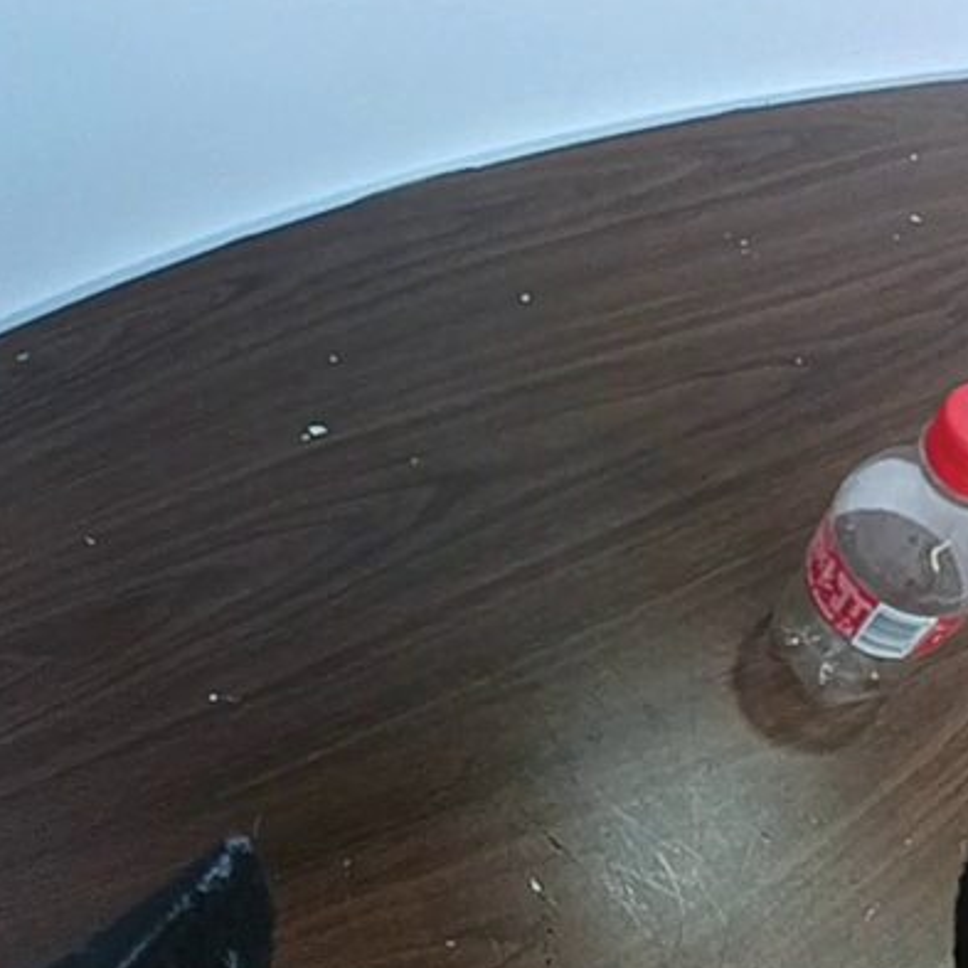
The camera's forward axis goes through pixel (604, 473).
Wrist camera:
Operator: where's the bottle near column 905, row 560 relative to the fingertips? xyz in inches, axes x right, y down, z forward
Robot: (3.5, -1.0, 5.8)
